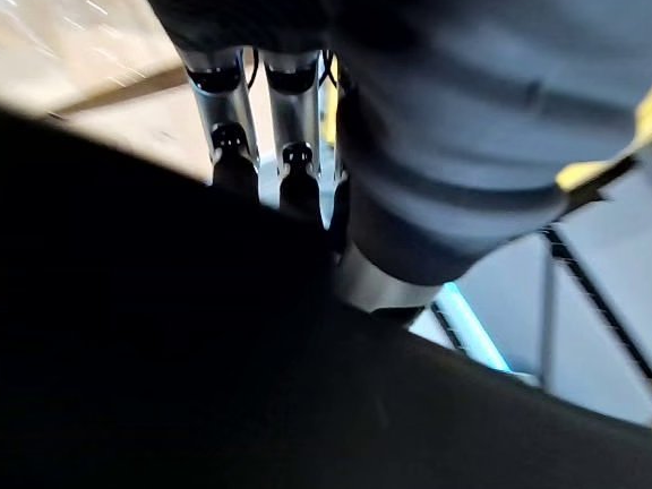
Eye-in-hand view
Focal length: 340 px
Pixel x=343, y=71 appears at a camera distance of 2.7 in.
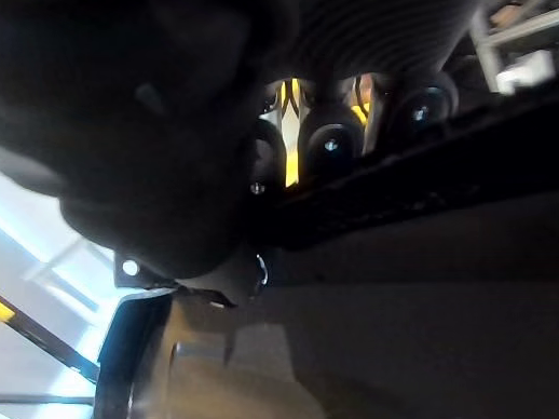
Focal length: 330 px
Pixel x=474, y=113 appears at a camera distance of 2.6 in.
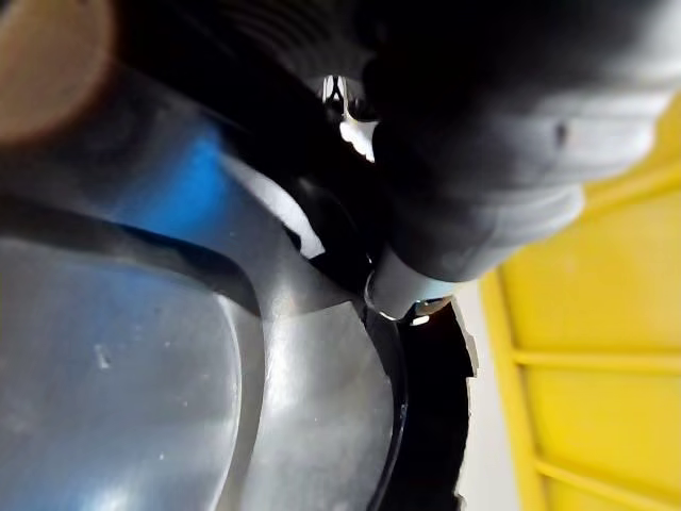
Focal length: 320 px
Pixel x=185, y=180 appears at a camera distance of 3.9 in.
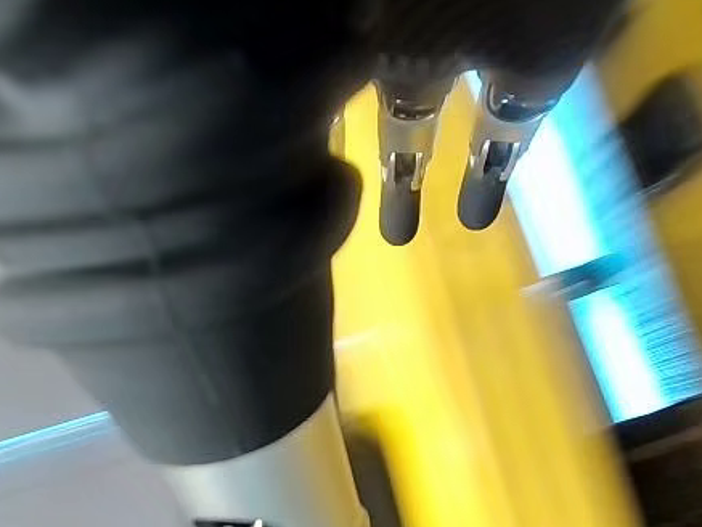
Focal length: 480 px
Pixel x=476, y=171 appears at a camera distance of 6.4 in.
